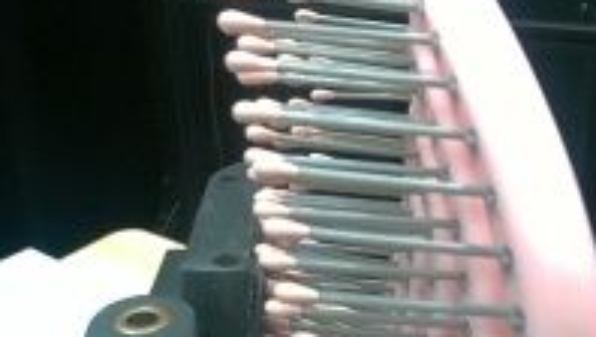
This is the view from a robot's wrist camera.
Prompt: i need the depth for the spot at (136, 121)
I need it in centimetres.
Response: 141.7 cm

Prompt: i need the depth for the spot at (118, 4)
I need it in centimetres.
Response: 131.7 cm

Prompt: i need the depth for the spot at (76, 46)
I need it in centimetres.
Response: 127.4 cm

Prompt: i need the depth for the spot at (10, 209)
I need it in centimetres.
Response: 125.5 cm

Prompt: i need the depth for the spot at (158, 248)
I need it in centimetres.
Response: 57.8 cm

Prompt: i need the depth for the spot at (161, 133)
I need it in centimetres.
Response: 142.4 cm

